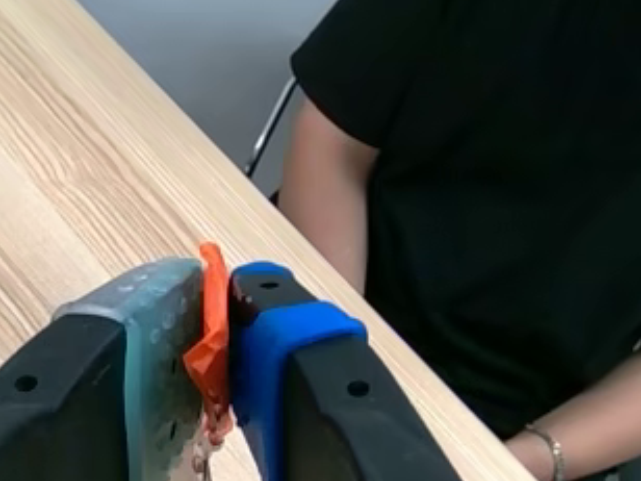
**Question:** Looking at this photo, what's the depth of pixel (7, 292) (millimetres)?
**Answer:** around 486 mm

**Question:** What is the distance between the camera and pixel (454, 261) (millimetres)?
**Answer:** around 710 mm

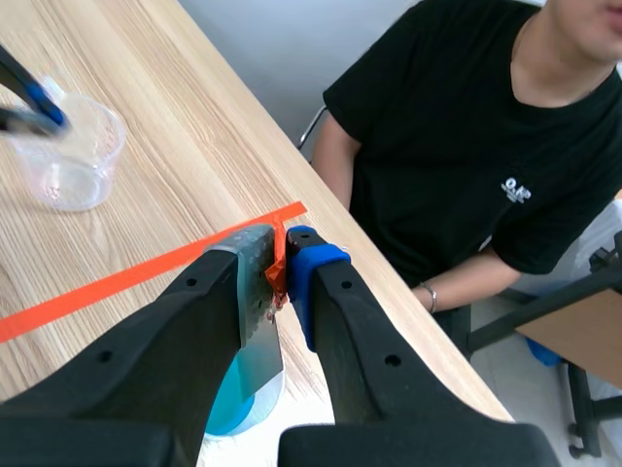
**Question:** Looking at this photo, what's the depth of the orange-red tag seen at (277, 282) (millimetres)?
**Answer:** around 119 mm

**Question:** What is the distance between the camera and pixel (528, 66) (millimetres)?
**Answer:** around 529 mm

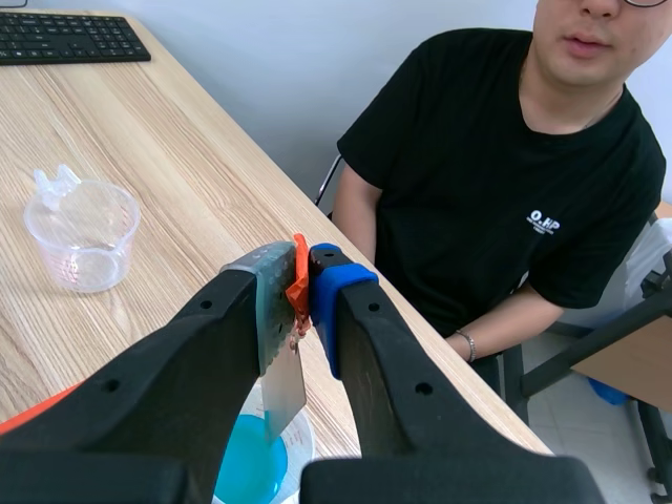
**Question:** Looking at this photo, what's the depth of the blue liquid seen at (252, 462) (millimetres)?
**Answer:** around 366 mm

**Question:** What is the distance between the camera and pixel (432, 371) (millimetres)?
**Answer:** around 70 mm

